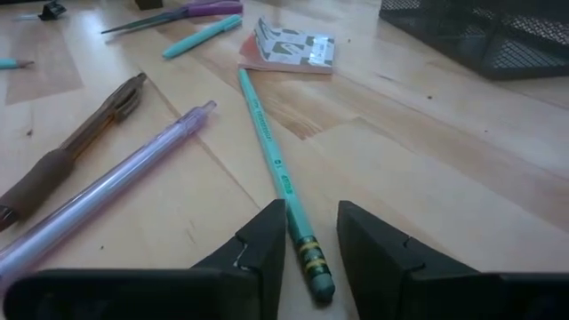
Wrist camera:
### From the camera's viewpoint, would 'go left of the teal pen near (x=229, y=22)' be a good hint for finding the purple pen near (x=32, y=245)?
yes

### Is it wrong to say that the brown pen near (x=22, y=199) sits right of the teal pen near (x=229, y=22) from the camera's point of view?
yes

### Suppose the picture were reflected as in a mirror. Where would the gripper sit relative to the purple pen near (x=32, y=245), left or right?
left

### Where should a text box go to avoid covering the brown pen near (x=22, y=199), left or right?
right

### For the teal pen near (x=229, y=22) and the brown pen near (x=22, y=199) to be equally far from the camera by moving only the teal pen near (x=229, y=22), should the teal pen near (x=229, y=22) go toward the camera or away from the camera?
toward the camera

